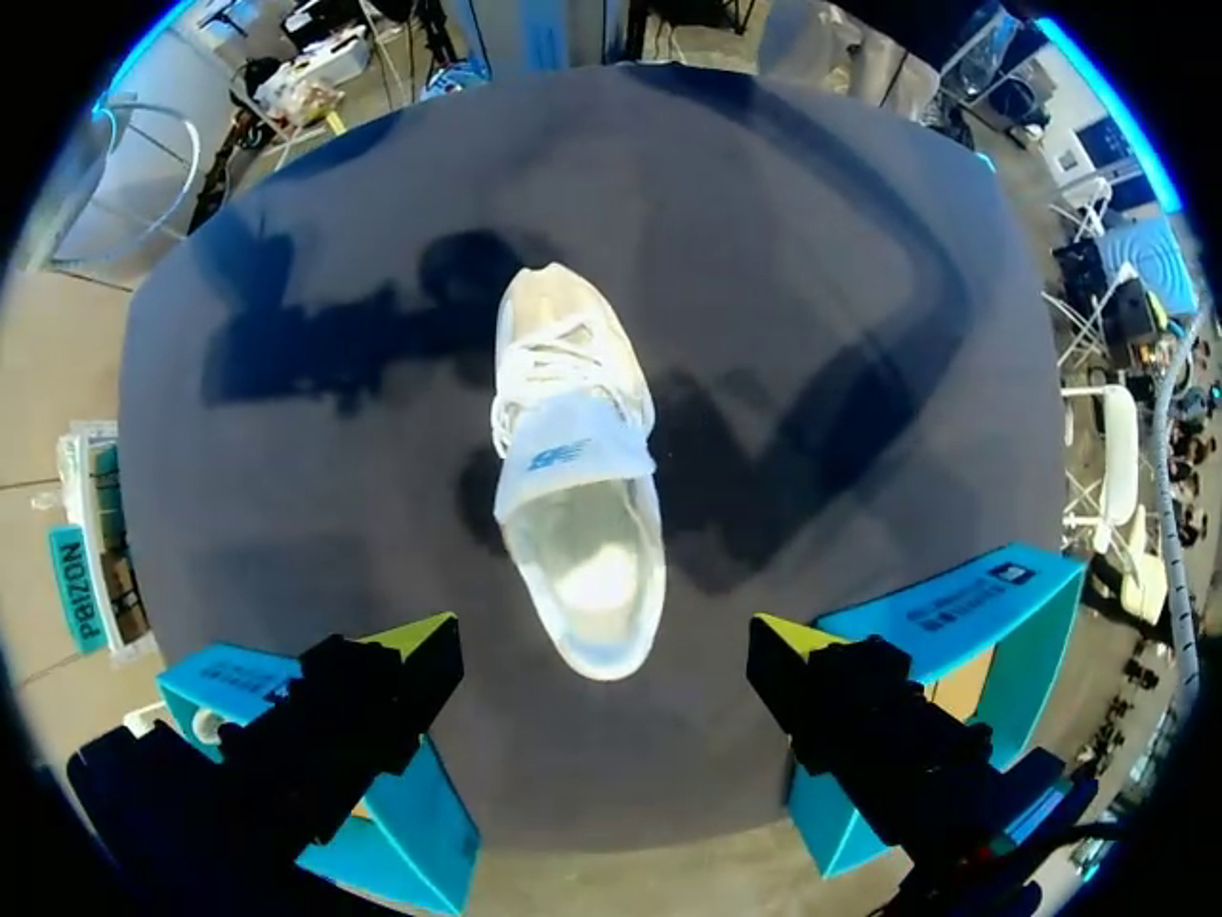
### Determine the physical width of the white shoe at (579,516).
67mm

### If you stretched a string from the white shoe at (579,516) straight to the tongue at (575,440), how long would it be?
72mm

